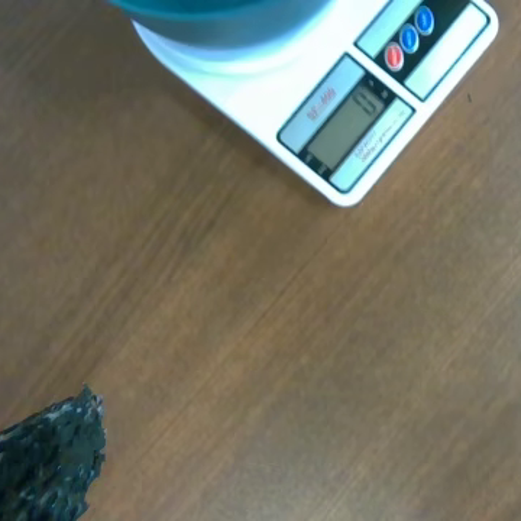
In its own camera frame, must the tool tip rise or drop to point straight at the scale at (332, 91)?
up
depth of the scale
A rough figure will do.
283 mm
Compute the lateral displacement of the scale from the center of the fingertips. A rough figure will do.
right: 3 mm
